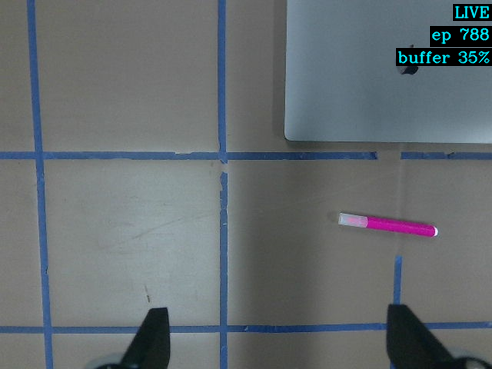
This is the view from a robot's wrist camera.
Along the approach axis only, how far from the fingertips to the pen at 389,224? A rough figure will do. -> 32 cm forward.
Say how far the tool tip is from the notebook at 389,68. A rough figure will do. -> It measures 40 cm.
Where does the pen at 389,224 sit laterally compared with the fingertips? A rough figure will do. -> Estimate: 17 cm right.
